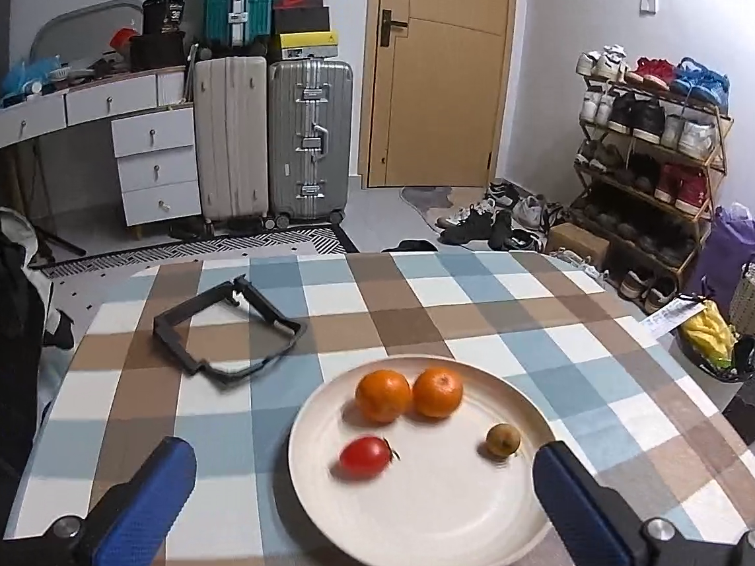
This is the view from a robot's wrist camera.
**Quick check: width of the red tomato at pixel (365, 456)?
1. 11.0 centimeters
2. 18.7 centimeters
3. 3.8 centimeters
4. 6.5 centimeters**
3

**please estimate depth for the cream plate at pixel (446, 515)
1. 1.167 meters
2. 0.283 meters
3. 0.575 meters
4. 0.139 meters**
2

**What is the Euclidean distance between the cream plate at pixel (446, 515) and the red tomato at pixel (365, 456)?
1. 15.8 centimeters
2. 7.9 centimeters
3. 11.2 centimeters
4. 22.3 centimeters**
2

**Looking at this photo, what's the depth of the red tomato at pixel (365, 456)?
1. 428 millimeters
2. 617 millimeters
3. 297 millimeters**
3

